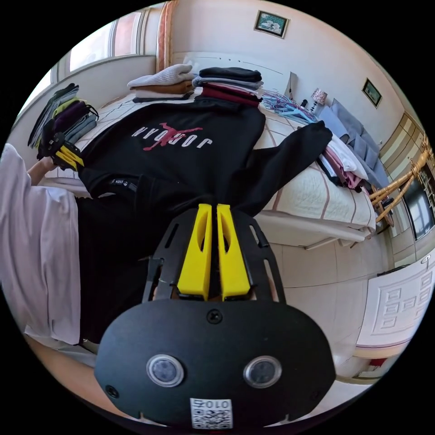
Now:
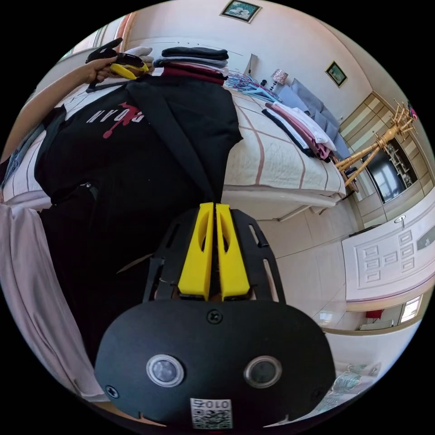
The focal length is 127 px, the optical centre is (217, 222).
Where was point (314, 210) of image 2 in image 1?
[343, 243]
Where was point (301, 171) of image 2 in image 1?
[324, 200]
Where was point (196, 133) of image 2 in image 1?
[219, 159]
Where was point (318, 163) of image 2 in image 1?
[346, 193]
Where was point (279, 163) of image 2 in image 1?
[299, 190]
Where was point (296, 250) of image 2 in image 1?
[317, 283]
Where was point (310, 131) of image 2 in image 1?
[338, 157]
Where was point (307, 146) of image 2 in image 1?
[335, 174]
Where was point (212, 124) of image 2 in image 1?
[235, 150]
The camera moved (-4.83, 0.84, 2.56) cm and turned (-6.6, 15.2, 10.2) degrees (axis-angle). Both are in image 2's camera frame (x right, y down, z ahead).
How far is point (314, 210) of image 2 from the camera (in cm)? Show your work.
In image 1: (343, 243)
Lens distortion: too large to triangulate
Estimated depth ≈ 70.4 cm
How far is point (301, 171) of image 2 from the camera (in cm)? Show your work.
In image 1: (324, 200)
Lens distortion: too large to triangulate
Estimated depth ≈ 32.0 cm
